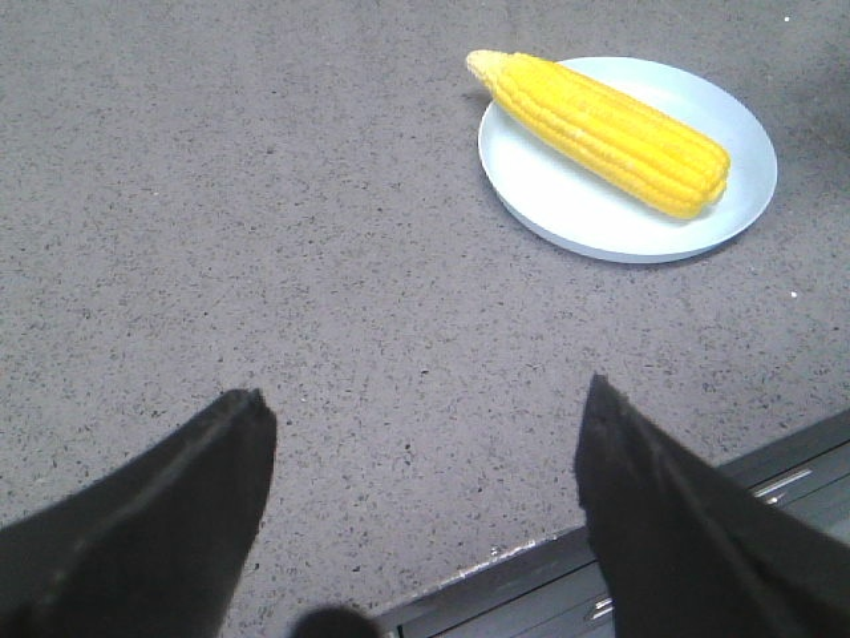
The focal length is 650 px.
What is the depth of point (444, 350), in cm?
34.8
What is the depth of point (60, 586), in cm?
6.3
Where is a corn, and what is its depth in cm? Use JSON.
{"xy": [632, 145], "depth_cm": 37.7}
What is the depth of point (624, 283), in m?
0.372
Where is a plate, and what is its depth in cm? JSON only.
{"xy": [571, 206], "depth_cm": 40.3}
